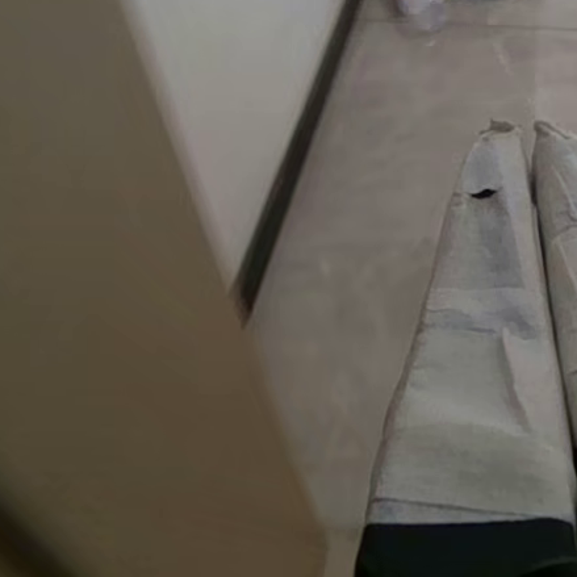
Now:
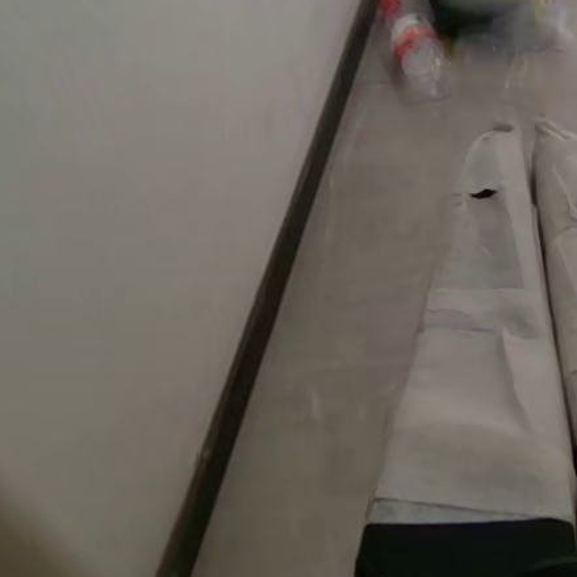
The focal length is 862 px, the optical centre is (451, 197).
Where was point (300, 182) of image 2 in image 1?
[312, 92]
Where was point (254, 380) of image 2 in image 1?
[274, 248]
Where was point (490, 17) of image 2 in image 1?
out of view
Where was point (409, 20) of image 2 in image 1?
out of view
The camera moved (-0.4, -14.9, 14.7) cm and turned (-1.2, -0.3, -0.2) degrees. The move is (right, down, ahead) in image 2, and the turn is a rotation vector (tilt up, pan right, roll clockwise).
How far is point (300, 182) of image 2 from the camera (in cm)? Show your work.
In image 1: (312, 92)
Lens distortion: small
Without the rotation = (312, 92) rotated by (1.2, 0.3, 0.2) degrees = (317, 73)
Disparity in y = 73 - 182 = -109 px
Pixels from centre = 73 - 197 = -124 px
Depth = (focal length * move down - pixels from centre * move ahead) / disparity = (862 * (-14.9) - (-124) * 14.7) / (-109) = (-12843.8 - (-1822.8)) / (-109) = -11021 / (-109) = 101.1 cm
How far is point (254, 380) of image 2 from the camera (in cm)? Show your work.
In image 1: (274, 248)
Lens distortion: small
Without the rotation = (274, 248) rotated by (1.2, 0.3, 0.2) degrees = (279, 229)
Disparity in y = 229 - 380 = -151 px
Pixels from centre = 229 - 197 = 32 px
Depth = (focal length * move down - pixels from centre * move ahead) / disparity = (862 * (-14.9) - 32 * 14.7) / (-151) = (-12843.8 - 470.4) / (-151) = -13314.2 / (-151) = 88.2 cm
